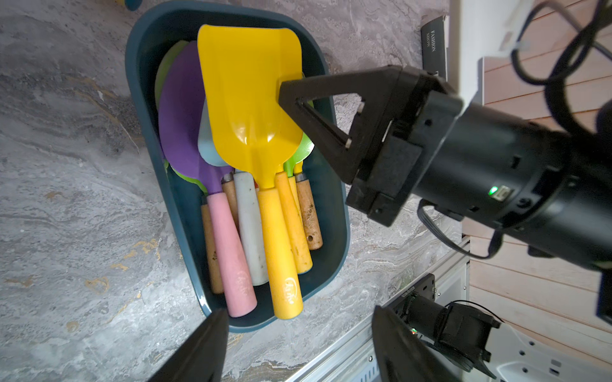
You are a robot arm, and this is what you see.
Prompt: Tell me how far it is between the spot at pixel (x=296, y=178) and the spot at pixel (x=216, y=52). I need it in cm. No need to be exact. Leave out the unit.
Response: 14

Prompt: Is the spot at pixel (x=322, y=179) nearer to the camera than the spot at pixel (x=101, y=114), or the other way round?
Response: spot at pixel (x=101, y=114)

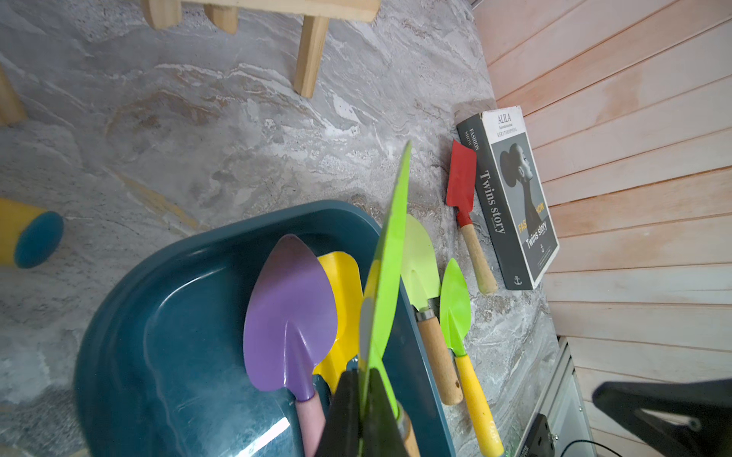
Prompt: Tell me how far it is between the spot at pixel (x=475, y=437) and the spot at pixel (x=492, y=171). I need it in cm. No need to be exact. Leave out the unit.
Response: 34

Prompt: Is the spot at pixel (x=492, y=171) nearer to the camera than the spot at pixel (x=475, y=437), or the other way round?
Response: spot at pixel (x=475, y=437)

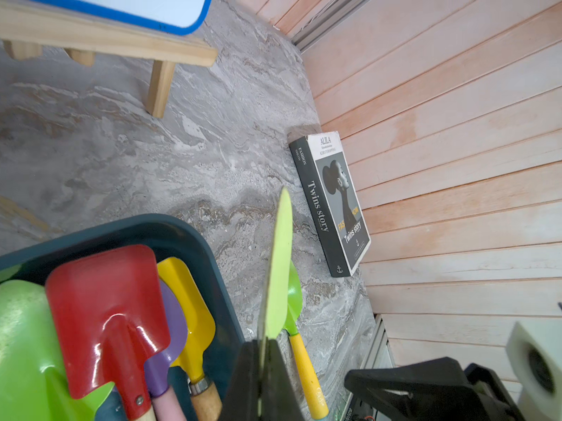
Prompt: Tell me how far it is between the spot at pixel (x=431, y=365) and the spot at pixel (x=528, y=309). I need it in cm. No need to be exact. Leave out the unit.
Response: 55

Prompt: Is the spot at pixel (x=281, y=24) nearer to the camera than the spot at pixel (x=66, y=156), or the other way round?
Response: spot at pixel (x=66, y=156)

